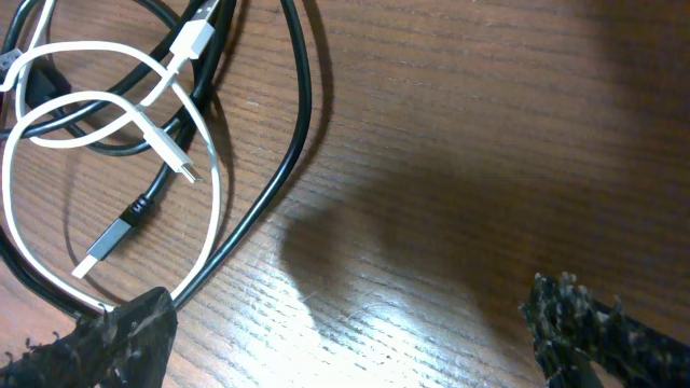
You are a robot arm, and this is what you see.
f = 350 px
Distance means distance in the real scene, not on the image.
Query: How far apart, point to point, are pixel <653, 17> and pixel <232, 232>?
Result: around 146 mm
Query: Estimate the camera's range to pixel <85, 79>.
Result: around 164 mm
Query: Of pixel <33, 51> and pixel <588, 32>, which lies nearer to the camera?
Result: pixel <588, 32>
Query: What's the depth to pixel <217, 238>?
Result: around 139 mm
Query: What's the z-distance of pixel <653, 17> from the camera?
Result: around 95 mm
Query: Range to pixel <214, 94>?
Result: around 141 mm
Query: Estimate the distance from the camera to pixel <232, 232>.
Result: around 132 mm
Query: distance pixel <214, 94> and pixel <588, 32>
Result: around 129 mm
